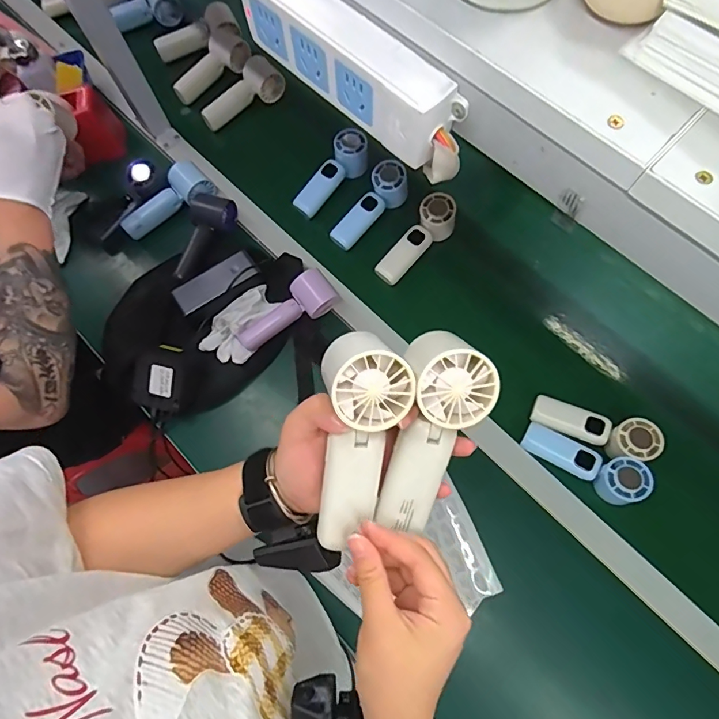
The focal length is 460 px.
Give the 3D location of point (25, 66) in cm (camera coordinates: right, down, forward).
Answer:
(-53.9, -47.3, 73.7)

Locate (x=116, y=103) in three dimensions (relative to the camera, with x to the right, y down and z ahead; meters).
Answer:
(-0.415, -0.437, 0.780)

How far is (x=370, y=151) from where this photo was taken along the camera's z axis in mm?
725

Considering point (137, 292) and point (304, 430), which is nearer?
point (304, 430)

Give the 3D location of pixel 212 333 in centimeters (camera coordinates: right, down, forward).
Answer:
(-21.1, -3.7, 65.7)

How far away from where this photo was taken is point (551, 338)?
0.68m

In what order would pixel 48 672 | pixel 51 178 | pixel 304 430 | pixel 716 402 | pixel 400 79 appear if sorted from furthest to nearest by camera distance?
pixel 716 402 → pixel 51 178 → pixel 304 430 → pixel 400 79 → pixel 48 672

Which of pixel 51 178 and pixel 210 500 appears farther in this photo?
pixel 51 178

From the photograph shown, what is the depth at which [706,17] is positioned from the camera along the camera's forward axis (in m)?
0.22

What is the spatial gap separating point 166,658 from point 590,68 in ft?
1.29

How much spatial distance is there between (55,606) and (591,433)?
0.58 m

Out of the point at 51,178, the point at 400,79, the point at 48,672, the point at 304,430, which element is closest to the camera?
the point at 48,672

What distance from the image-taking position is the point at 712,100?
22.9 cm

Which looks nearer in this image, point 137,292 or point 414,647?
point 414,647

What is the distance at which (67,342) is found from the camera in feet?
1.76

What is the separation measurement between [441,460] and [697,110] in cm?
24.6

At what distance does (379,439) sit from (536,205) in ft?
1.82

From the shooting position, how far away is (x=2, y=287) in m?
0.49

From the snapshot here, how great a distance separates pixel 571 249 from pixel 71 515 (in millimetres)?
701

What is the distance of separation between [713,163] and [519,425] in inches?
17.60

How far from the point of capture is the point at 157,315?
0.72m

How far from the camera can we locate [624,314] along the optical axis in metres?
0.67

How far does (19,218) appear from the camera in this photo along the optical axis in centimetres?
48.8
